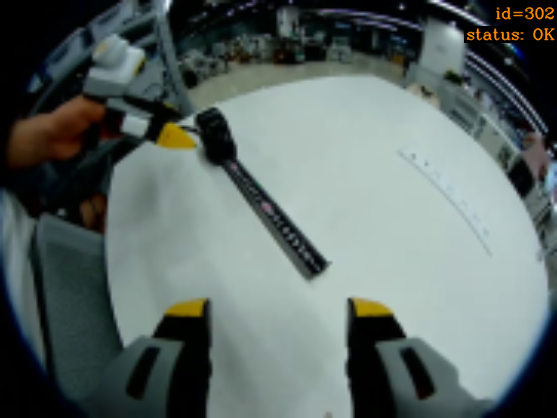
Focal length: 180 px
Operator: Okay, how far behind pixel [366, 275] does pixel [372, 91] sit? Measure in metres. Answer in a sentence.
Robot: With pixel [366, 275] set to zero depth, pixel [372, 91] sits at 0.313 meters.
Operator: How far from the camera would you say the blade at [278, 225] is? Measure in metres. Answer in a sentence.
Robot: The z-distance from the camera to the blade at [278, 225] is 0.213 meters.
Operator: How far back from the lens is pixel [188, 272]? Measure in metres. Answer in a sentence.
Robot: The z-distance from the camera to pixel [188, 272] is 0.198 meters.
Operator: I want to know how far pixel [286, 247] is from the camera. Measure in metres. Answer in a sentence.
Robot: The camera depth at pixel [286, 247] is 0.204 meters.
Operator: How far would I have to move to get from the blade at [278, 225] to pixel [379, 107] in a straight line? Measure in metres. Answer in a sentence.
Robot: The estimated distance from pixel [379, 107] to the blade at [278, 225] is 0.476 meters.
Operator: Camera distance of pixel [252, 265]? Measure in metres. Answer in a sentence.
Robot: From where the picture was taken, pixel [252, 265] is about 0.202 meters away.
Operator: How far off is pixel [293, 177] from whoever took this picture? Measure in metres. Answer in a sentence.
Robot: Relative to the camera, pixel [293, 177] sits at a depth of 0.270 meters.
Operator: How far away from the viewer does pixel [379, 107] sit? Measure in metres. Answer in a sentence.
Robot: Measured from the camera, pixel [379, 107] is 0.416 meters away.
